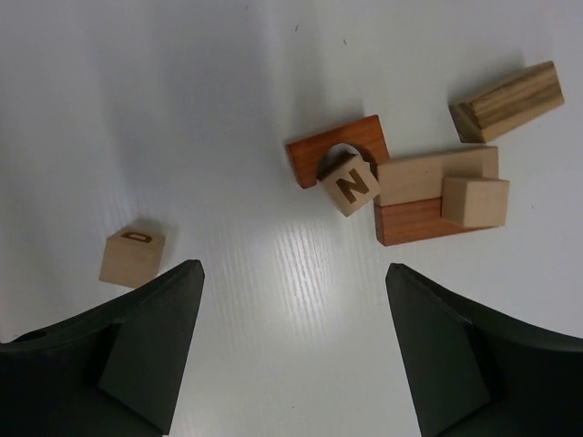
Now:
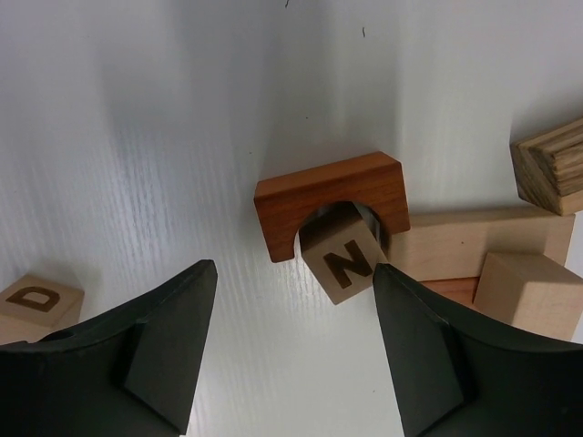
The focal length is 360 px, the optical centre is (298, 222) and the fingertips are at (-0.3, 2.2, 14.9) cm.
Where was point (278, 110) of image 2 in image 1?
[296, 92]
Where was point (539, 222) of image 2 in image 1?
[475, 153]
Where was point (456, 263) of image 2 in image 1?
[425, 188]
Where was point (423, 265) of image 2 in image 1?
[403, 190]
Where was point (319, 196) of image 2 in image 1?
[328, 140]
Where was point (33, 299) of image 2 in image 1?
[136, 237]
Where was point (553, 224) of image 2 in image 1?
[484, 154]
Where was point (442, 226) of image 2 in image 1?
[412, 160]
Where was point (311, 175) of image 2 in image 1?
[321, 131]
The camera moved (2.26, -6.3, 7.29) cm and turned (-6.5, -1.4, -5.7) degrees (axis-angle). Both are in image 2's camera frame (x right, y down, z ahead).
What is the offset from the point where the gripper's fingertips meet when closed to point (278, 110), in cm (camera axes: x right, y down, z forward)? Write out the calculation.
Same point in image 1: (296, 92)
Lens distortion: small
With the camera's turn undone = (296, 92) rotated by (6.5, 1.4, 5.7) degrees = (321, 45)
Shift in y = 45 − 110 = -65 px
Pixels from centre = 45 − 222 = -177 px
Depth = (focal length × move down − pixels from centre × move ahead) ÷ shift = (360 × (-6.3) − (-177) × 7.29) ÷ (-65) = (-2268 − (-1290.33)) ÷ (-65) = -977.67 ÷ (-65) = 15.0 cm
Right of the camera = (x − centre x) × depth ÷ focal length = (278 − 298) × 15.0 ÷ 360 = -0.8 cm
Down from the camera = (y − centre y) × depth ÷ focal length = (110 − 222) × 15.0 ÷ 360 = -4.7 cm
From the fingertips = (right, down, depth) − fingertips = (-0.8, -4.7, 15.0) − (-0.3, 2.2, 14.9) = (-0.5, -6.9, 0.1) cm
Between the fingers? no
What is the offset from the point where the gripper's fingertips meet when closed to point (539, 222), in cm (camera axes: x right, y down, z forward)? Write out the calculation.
Same point in image 1: (475, 153)
Lens distortion: small
With the camera's turn undone = (475, 153) rotated by (6.5, 1.4, 5.7) degrees = (499, 128)
Shift in y = 128 − 222 = -94 px
Pixels from centre = 128 − 222 = -94 px
Depth = (focal length × move down − pixels from centre × move ahead) ÷ shift = (360 × (-6.3) − (-94) × 7.29) ÷ (-94) = (-2268 − (-685.26)) ÷ (-94) = -1582.74 ÷ (-94) = 16.8 cm
Right of the camera ≈ 11.4 cm
Down from the camera ≈ 0.0 cm
From the fingertips = (right, down, depth) − fingertips = (11.4, 0.0, 16.8) − (-0.3, 2.2, 14.9) = (11.7, -2.2, 1.9) cm
Between the fingers? no
